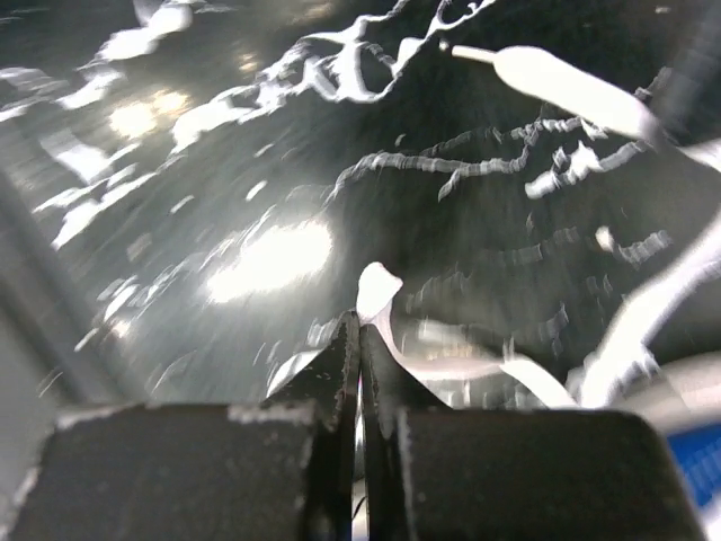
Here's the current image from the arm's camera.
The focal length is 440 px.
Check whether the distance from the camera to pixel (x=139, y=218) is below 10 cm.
no
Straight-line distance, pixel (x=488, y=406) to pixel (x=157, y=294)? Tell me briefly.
Roughly 14.7 cm in a straight line.
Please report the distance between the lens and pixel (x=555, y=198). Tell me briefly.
Estimated at 16.1 cm.
